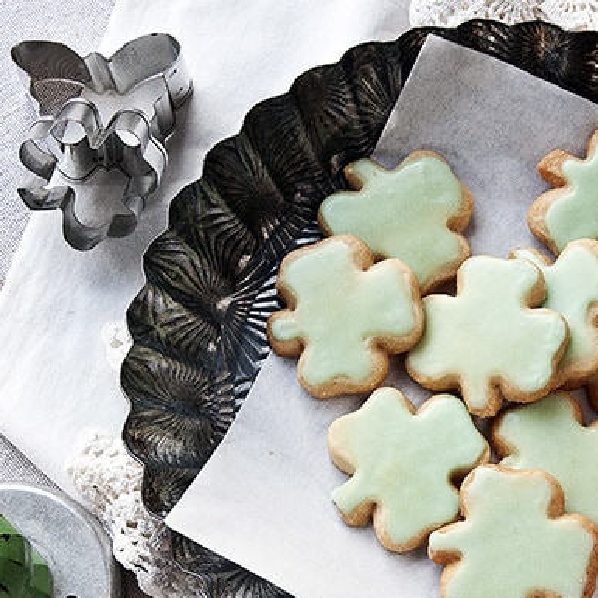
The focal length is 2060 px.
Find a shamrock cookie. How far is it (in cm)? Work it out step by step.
Location: (514, 552)
Opposite edges: (441, 580), (589, 522)
Size in the image = √((589 - 441)² + (580 - 522)²) = 159 px
Real size ≈ 6.0 cm
Depth = focal length × real size / size in the image = 2060 × 6.0 / 159 = 77.7 cm
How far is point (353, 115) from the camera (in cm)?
84.4
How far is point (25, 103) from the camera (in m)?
0.89
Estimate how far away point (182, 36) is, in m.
0.89
